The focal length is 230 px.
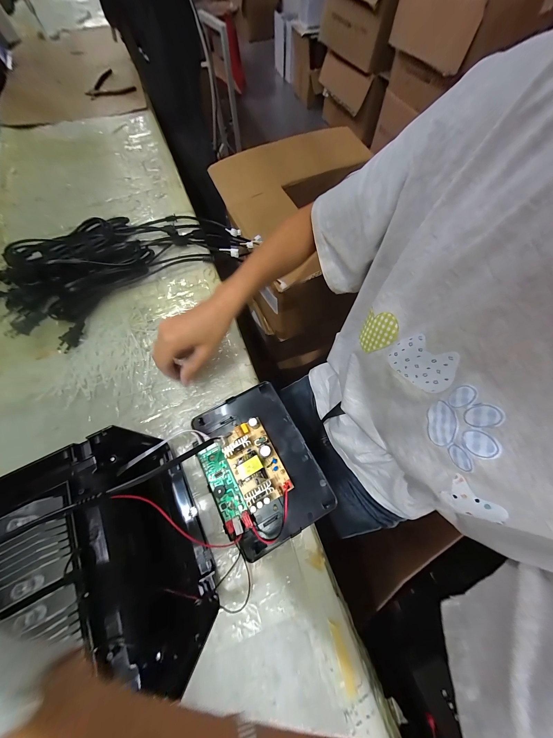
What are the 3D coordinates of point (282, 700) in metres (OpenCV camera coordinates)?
(0.006, 0.333, 0.236)

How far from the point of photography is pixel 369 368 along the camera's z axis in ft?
0.98

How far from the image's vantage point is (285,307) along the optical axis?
588 millimetres

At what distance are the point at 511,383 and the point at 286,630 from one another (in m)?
0.33

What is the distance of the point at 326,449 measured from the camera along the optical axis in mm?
474

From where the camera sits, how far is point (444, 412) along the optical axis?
21.6 centimetres

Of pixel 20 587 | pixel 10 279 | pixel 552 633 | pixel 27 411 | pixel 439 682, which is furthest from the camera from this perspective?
pixel 439 682

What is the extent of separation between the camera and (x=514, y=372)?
0.17 metres

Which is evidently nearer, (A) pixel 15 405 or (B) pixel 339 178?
(A) pixel 15 405

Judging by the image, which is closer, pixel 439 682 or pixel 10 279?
pixel 10 279

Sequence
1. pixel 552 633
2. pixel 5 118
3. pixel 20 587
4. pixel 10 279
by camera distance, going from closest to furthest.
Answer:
pixel 552 633 < pixel 20 587 < pixel 10 279 < pixel 5 118

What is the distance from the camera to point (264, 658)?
248 millimetres

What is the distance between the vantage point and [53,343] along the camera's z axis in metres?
0.39

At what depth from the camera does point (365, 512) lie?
45.3 centimetres

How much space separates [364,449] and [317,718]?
287 millimetres

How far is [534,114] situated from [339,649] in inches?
18.85

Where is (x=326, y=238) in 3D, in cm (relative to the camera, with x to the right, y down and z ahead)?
(7.4, -19.0, 34.3)

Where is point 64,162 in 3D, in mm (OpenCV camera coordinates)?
(-529, -516, 586)

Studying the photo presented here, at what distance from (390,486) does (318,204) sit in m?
0.47

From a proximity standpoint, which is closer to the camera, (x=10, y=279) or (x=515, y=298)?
(x=515, y=298)

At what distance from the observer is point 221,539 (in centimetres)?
28.8

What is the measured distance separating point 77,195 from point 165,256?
1.033 ft

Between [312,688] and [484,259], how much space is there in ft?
1.39
